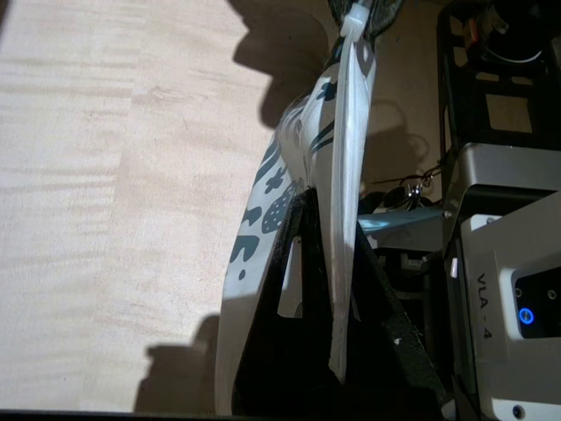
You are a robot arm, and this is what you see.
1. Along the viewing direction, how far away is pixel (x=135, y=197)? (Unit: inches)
approximately 8.3 inches
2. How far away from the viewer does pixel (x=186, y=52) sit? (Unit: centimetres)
approximately 24.9 centimetres
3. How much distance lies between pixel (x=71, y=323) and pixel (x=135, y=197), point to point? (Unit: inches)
approximately 2.8 inches
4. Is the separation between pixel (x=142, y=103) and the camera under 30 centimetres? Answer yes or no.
yes
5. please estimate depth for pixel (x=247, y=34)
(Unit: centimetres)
approximately 26.2 centimetres
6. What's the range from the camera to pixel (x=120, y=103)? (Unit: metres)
approximately 0.229 metres
